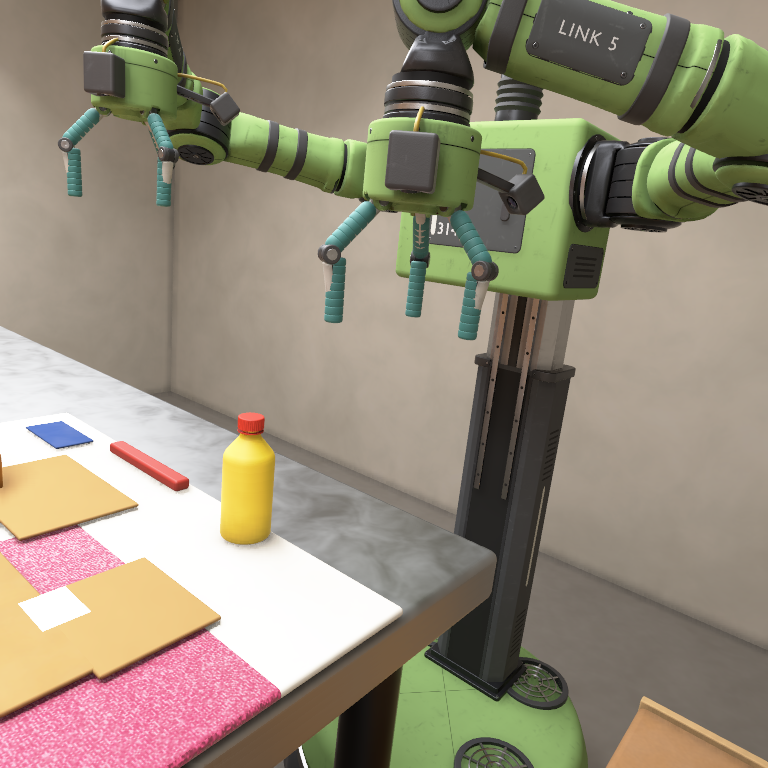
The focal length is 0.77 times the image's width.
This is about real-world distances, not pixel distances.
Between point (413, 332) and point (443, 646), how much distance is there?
4.752 feet

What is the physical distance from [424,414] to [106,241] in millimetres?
1995

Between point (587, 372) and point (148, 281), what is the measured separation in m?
2.52

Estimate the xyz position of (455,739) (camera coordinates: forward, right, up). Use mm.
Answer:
(1033, 124, -616)

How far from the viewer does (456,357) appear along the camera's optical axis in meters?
2.33

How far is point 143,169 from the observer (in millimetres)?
3236

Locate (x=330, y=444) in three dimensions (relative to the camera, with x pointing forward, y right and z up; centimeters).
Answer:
(284.4, -25.5, -28.8)

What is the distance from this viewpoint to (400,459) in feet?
8.46

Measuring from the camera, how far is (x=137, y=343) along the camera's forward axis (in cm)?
344.5

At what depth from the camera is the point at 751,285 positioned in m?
1.68

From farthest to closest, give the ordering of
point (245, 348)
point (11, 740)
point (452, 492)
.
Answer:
point (245, 348), point (452, 492), point (11, 740)

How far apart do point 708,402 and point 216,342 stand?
96.96 inches

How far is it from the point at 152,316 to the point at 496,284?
10.034ft

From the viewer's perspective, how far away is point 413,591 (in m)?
0.58

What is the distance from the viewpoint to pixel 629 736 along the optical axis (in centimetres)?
84.8

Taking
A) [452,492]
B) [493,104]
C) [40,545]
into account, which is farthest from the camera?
[452,492]

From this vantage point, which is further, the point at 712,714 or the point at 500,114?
the point at 712,714

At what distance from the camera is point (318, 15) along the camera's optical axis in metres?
2.56

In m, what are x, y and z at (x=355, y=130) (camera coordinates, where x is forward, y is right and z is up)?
(2.513, -0.120, 1.067)

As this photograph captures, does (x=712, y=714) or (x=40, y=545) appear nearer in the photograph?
(x=40, y=545)

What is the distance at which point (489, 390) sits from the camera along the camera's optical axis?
1062 millimetres

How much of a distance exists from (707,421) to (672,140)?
137.3 cm

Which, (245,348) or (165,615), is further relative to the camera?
(245,348)
